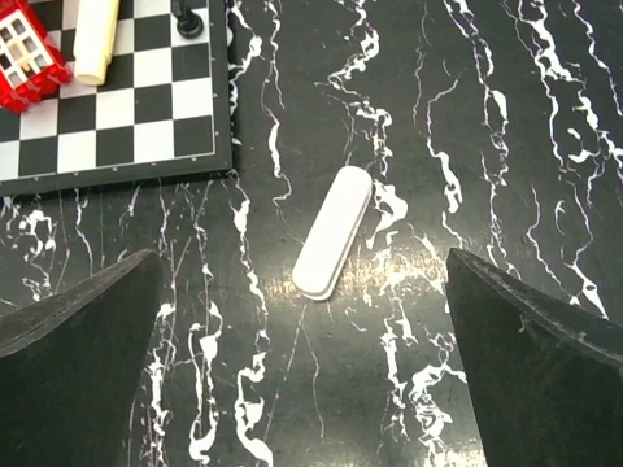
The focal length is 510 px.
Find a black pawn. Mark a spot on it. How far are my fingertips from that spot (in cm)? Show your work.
Where the fingertips would meet: at (301, 263), depth ≈ 14.9 cm
Black pawn: at (187, 16), depth ≈ 44.6 cm
Ahead = object depth - fingertip depth = 44.6 - 14.9 = 29.7 cm
Right of the fingertips ≈ -10.4 cm
Down from the fingertips ≈ -17.8 cm
Straight-line distance = sqrt(ahead^2 + right^2 + down^2) = sqrt(29.7^2 + (-10.4)^2 + (-17.8)^2) = 36.2 cm
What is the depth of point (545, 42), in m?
0.445
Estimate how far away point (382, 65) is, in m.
0.457
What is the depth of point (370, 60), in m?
0.460
